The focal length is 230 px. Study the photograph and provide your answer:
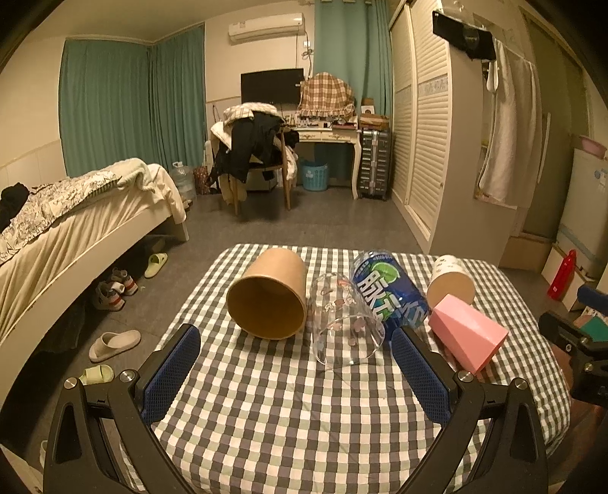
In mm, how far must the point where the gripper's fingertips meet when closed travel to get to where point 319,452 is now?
135

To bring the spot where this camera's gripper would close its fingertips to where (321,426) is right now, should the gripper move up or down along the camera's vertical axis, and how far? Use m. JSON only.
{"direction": "down", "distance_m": 0.116}

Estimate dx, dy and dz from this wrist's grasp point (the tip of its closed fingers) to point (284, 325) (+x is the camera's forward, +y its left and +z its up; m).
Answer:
(0.142, 0.014, -0.044)

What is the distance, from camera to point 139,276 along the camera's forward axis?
1.235 metres

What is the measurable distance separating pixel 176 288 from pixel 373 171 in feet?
6.573

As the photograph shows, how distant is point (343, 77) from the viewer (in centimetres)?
197.8

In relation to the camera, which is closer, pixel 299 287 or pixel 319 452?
pixel 319 452

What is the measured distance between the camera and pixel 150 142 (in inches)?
107.27

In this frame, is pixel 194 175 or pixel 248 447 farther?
pixel 194 175

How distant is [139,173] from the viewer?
101.8 cm

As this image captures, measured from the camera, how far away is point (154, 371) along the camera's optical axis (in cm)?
6.6

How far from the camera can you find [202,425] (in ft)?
0.555

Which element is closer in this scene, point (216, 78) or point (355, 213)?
point (355, 213)

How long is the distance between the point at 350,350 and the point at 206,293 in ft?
0.726

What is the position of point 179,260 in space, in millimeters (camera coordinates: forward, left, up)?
(1395, 760, -4)

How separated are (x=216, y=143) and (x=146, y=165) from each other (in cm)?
72.6

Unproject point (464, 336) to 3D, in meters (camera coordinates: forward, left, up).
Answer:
(0.199, -0.186, -0.085)

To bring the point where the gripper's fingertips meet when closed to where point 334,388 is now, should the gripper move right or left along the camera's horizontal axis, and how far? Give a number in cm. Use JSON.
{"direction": "right", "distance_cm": 4.0}

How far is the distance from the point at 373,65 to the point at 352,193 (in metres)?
1.571

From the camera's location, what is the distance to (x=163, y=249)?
1530 mm

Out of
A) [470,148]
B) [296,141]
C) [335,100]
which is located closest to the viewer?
[470,148]

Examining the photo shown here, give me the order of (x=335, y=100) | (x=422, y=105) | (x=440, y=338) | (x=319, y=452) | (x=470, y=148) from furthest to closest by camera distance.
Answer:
(x=335, y=100) → (x=422, y=105) → (x=470, y=148) → (x=440, y=338) → (x=319, y=452)

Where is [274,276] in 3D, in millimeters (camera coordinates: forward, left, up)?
(233, 21, -16)

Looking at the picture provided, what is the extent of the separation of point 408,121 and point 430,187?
759mm

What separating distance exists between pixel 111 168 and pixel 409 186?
7.343 ft

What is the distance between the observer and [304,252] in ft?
1.409

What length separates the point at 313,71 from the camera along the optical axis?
200.3 cm
